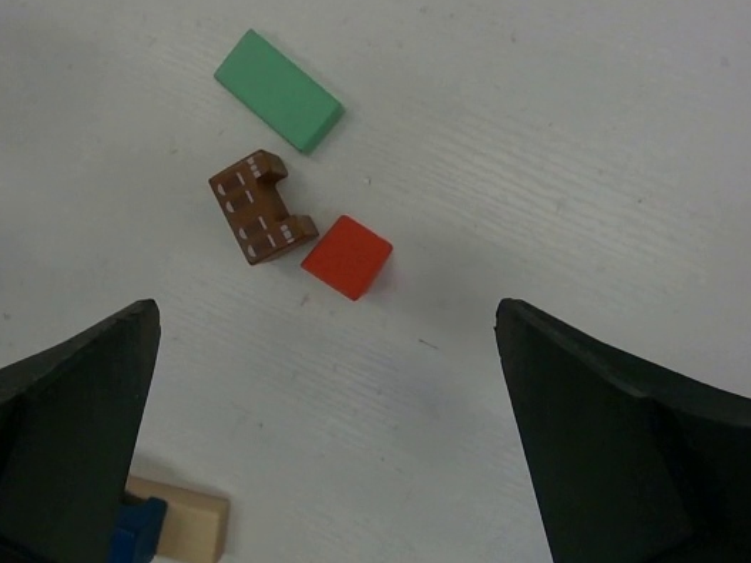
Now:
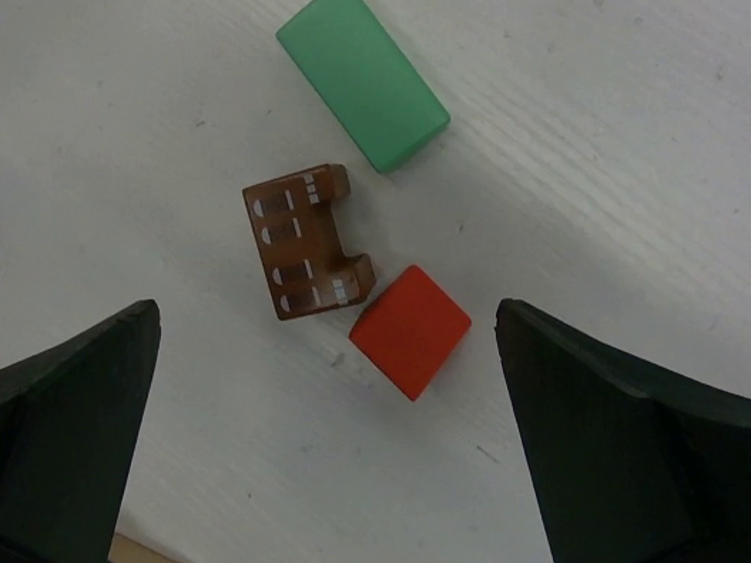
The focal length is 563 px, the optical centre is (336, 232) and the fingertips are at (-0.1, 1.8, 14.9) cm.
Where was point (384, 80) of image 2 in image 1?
[291, 90]
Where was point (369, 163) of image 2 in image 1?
[294, 148]
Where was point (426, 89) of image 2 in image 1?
[324, 91]
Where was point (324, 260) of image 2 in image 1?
[272, 214]
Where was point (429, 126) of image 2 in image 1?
[328, 114]
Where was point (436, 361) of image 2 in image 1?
[369, 274]
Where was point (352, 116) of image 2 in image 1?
[275, 118]
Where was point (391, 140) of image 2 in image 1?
[305, 129]
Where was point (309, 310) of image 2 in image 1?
[269, 252]
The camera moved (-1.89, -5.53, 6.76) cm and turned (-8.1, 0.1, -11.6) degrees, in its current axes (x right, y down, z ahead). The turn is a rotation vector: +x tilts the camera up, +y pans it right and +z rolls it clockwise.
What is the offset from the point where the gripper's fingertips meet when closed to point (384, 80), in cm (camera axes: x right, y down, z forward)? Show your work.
In image 1: (291, 90)
Lens distortion: small
Without the rotation = (291, 90) rotated by (8.1, -0.1, 11.6) degrees = (327, -5)
Parallax in y = -5 - 80 = -85 px
Pixels from centre = -5 - 232 = -237 px
Depth = (focal length · move down - pixels from centre · move ahead) / parallax = (563 · (-5.53) - (-237) · 6.76) / (-85) = (-3113.39 - (-1602.12)) / (-85) = -1511.27 / (-85) = 17.8 cm
Right of the camera = (x - centre x) · depth / focal length = (384 - 336) · 17.8 / 563 = 1.5 cm
Down from the camera = (y - centre y) · depth / focal length = (80 - 232) · 17.8 / 563 = -4.8 cm
From the fingertips = (right, down, depth) - fingertips = (1.5, -4.8, 17.8) - (-0.1, 1.8, 14.9) = (1.6, -6.6, 2.9) cm
Would closing now pinch that exact spot? no
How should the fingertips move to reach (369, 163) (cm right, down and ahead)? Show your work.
In image 1: (294, 148)
Lens distortion: small
Without the rotation = (294, 148) rotated by (8.1, -0.1, 11.6) degrees = (318, 58)
Parallax in y = 58 - 163 = -105 px
Pixels from centre = 58 - 232 = -174 px
Depth = (focal length · move down - pixels from centre · move ahead) / parallax = (563 · (-5.53) - (-174) · 6.76) / (-105) = (-3113.39 - (-1176.24)) / (-105) = -1937.15 / (-105) = 18.4 cm
Right of the camera = (x - centre x) · depth / focal length = (369 - 336) · 18.4 / 563 = 1.1 cm
Down from the camera = (y - centre y) · depth / focal length = (163 - 232) · 18.4 / 563 = -2.3 cm
From the fingertips = (right, down, depth) - fingertips = (1.1, -2.3, 18.4) - (-0.1, 1.8, 14.9) = (1.2, -4.1, 3.5) cm
Would closing now pinch that exact spot? no
